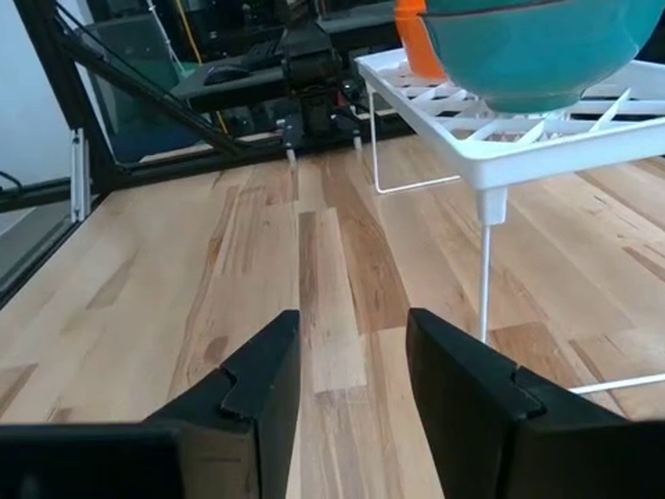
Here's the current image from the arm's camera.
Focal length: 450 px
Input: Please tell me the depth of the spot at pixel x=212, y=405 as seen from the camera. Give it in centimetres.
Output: 6.1 centimetres
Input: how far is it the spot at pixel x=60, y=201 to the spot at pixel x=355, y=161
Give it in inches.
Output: 19.9 inches
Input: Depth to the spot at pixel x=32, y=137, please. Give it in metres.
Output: 2.851 metres
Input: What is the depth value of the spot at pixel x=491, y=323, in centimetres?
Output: 32.3 centimetres
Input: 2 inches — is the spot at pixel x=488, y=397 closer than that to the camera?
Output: no
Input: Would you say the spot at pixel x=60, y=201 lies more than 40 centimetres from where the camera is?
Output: yes
